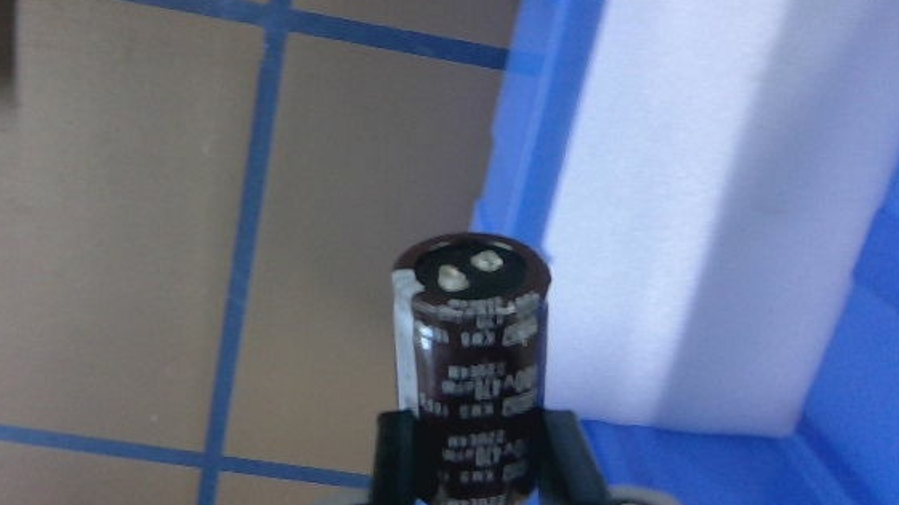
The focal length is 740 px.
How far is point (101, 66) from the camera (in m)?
0.334
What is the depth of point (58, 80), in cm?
33.5
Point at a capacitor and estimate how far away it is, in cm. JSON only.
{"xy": [471, 290], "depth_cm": 13.9}
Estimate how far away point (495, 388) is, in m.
0.139
